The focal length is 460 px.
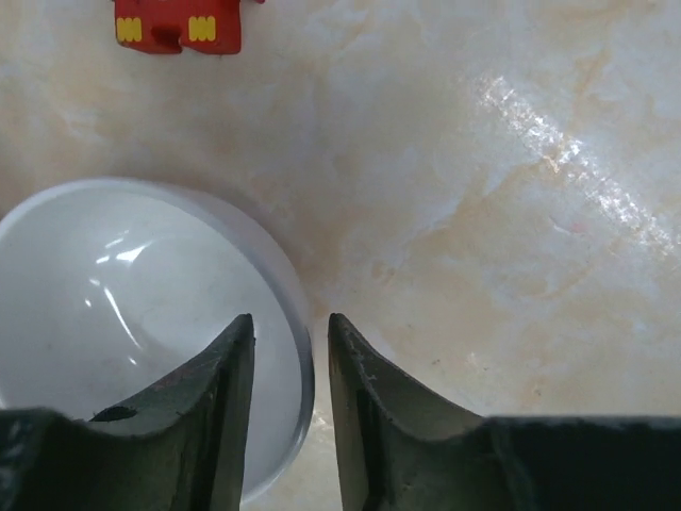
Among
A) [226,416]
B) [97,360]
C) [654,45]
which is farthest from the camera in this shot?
[97,360]

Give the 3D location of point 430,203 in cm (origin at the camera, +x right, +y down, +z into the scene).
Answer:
(3.0, -1.7, 15.8)

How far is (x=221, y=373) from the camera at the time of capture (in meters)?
0.092

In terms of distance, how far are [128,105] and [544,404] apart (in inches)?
7.37

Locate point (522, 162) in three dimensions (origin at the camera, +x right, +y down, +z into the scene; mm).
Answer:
(57, -29, 150)

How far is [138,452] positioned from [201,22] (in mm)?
131

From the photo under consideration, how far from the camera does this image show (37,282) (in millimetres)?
147

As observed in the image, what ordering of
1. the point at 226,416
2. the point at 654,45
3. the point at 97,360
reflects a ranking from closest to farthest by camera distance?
the point at 226,416 → the point at 654,45 → the point at 97,360

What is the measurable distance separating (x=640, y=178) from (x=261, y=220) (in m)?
0.122

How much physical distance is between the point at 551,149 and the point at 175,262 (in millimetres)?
133

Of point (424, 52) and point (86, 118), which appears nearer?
point (424, 52)

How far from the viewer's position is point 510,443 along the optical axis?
34 millimetres

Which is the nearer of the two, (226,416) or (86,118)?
(226,416)

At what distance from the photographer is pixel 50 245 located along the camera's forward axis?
14.4 cm

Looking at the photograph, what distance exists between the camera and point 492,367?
0.169 m

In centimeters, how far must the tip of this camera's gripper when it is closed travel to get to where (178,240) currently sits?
5.3

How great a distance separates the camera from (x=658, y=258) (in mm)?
151

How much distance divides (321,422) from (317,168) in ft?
0.335

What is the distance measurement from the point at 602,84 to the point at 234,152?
0.118 m

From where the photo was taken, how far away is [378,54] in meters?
0.148

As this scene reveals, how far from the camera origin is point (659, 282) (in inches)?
6.02

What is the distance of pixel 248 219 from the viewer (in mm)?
161

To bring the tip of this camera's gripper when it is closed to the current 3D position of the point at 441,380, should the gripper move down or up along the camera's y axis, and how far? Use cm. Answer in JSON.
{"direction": "down", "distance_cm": 2.5}

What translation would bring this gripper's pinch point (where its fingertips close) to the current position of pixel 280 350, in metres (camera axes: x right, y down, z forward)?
(-0.006, 0.013, 0.019)

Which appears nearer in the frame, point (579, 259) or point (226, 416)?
point (226, 416)

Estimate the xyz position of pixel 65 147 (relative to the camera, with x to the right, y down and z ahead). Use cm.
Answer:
(-11.0, -4.3, 17.4)

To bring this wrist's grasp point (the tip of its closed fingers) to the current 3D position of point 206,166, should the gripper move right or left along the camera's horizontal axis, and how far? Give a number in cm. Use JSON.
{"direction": "left", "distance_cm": 3.3}
